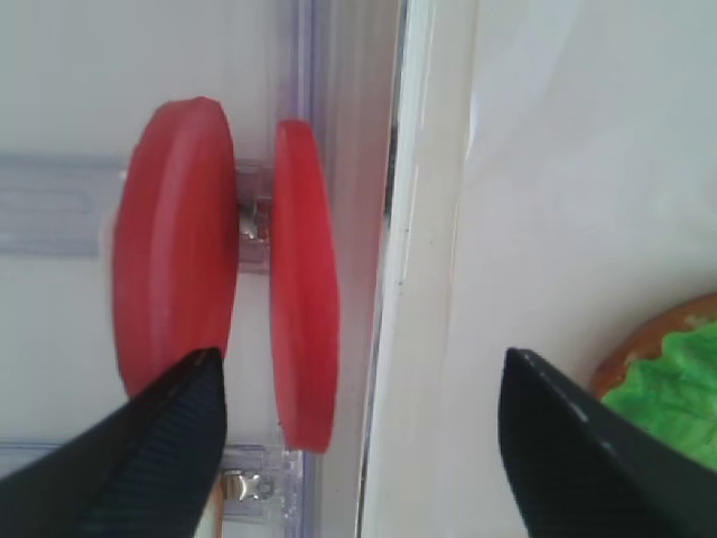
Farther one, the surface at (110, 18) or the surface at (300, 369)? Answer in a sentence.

It would be the surface at (110, 18).

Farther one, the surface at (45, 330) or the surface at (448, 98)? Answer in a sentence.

It would be the surface at (45, 330).

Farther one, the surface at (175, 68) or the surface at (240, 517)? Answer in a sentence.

It would be the surface at (240, 517).

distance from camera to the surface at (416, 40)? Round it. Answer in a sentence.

I'd estimate 0.16 m.

